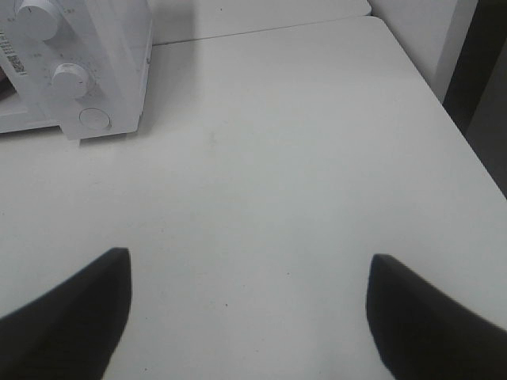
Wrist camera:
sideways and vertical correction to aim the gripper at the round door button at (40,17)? 7.9 in left, 3.0 in up
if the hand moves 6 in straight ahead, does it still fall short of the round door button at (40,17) yes
